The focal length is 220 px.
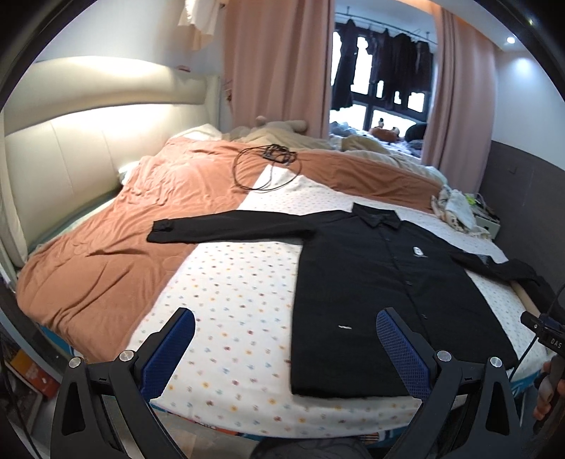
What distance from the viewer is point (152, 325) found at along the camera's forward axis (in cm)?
26.8

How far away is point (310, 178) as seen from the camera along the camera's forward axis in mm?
924

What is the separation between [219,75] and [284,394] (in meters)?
2.05

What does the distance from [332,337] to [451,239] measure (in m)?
0.73

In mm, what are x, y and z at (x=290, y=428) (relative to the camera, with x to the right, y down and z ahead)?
(7, 218, 190)

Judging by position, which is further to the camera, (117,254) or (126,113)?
(126,113)

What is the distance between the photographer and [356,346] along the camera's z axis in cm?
27.4

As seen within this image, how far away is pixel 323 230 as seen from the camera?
1.845 ft

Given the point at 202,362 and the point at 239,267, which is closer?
the point at 202,362

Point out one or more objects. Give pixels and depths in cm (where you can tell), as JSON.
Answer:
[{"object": "black cable coil", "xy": [265, 166]}, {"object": "dotted white sheet", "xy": [233, 282], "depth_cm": 38.6}, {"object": "orange-brown quilt", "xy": [117, 254], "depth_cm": 39.9}, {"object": "black long-sleeved button shirt", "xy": [385, 290], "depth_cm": 39.5}]

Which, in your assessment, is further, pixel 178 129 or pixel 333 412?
pixel 178 129

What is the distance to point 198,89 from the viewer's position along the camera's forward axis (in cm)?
123.5

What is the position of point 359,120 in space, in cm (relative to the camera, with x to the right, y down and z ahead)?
(93.2, -153.7, 224.3)

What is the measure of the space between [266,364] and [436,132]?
6.540ft

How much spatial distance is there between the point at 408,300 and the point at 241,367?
1.089 ft

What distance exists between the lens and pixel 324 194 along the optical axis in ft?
2.93

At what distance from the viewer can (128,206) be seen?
24.33 inches

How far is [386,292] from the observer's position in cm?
38.9
